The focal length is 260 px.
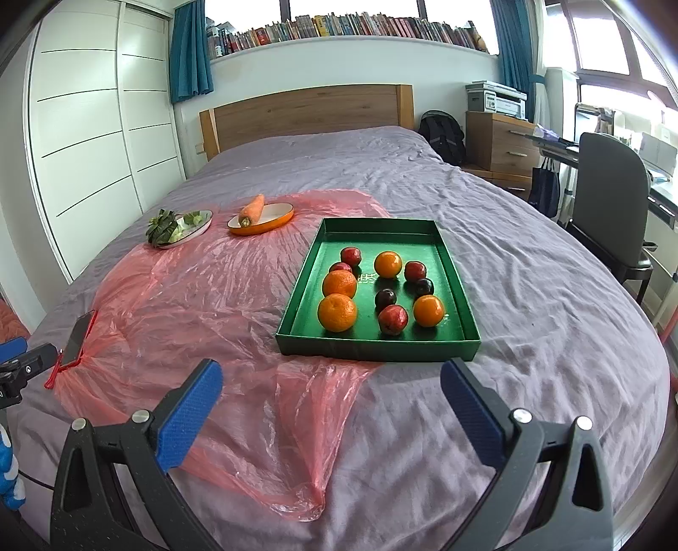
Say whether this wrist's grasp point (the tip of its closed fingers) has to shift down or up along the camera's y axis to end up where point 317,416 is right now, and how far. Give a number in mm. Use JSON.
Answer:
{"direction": "down", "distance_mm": 75}

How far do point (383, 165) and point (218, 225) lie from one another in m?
0.76

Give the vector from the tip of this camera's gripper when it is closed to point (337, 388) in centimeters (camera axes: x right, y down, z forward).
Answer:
(0.4, 5.6, 9.1)

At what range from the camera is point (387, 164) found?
1.05 metres

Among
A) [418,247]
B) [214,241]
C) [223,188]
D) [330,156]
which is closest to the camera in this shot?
[418,247]

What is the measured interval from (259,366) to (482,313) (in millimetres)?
285

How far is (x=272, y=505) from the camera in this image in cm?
15.0

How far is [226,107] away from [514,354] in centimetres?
211.1

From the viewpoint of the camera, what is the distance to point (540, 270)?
0.34m

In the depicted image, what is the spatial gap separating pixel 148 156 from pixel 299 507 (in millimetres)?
1941

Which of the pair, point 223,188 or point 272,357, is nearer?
point 272,357

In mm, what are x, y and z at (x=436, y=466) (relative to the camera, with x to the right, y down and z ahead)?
(85, 147, 161)

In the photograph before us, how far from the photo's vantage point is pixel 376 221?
0.49 meters

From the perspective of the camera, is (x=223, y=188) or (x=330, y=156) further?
(x=330, y=156)

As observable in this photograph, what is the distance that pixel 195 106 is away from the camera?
1.49 m

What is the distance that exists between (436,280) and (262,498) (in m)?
0.35

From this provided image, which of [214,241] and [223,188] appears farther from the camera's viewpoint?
[223,188]

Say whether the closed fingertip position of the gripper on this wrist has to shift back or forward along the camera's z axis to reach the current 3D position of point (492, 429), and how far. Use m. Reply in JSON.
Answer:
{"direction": "back", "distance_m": 0.070}

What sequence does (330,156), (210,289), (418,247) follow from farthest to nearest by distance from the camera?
(330,156)
(418,247)
(210,289)

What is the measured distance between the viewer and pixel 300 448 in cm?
19.1

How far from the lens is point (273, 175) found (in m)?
1.02

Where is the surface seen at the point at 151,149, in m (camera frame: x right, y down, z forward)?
(-1.232, -0.925, 1.298)

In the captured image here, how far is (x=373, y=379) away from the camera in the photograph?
244 millimetres

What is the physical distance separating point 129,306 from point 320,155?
1.16 meters

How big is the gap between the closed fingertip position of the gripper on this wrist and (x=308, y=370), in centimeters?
13.1

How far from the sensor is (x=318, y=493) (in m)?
0.16

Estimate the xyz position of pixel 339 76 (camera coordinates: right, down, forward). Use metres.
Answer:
(0.057, -1.465, 1.409)
